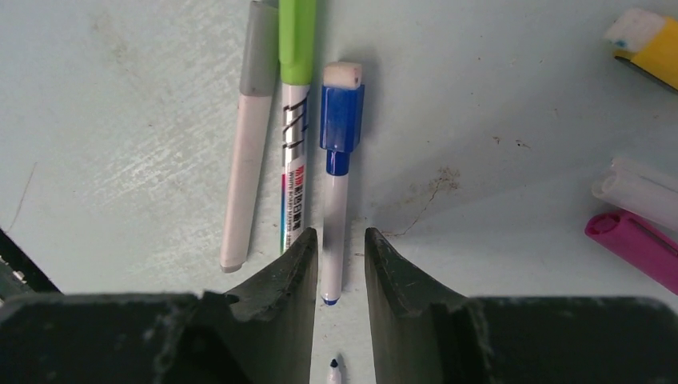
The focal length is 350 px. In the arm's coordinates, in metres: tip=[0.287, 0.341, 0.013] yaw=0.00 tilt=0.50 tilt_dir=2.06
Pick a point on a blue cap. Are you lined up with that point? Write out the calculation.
Blue cap: at (342, 100)
Going straight down, the gripper lands at: (340, 233)
Error right in the image ≈ 0.004 m
Error up in the image ≈ 0.059 m
Image right, in the arm's axes = (cos(yaw), sin(yaw)) = (cos(0.00), sin(0.00)) = (1.000, 0.000)
Image up, in the arm's axes = (-sin(yaw), cos(yaw)) = (0.000, 1.000)
Move = error right · image right + error up · image up = 0.004 · (1.000, 0.000) + 0.059 · (0.000, 1.000) = (0.004, 0.059) m
Goal = tip + move = (0.287, 0.341) + (0.004, 0.059) = (0.291, 0.400) m
Length of the move = √(0.004² + 0.059²) = 0.059 m
Lined up (within 0.02 m)? 0.059 ≥ 0.02, so no
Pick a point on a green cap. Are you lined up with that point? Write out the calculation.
Green cap: at (302, 34)
Going straight down, the gripper lands at: (340, 233)
Error right in the image ≈ -0.010 m
Error up in the image ≈ 0.079 m
Image right, in the arm's axes = (cos(yaw), sin(yaw)) = (cos(0.00), sin(0.00)) = (1.000, 0.000)
Image up, in the arm's axes = (-sin(yaw), cos(yaw)) = (0.000, 1.000)
Move = error right · image right + error up · image up = -0.010 · (1.000, 0.000) + 0.079 · (0.000, 1.000) = (-0.010, 0.079) m
Goal = tip + move = (0.287, 0.341) + (-0.010, 0.079) = (0.277, 0.420) m
Length of the move = √((-0.010)² + 0.079²) = 0.080 m
Lined up (within 0.02 m)? 0.080 ≥ 0.02, so no
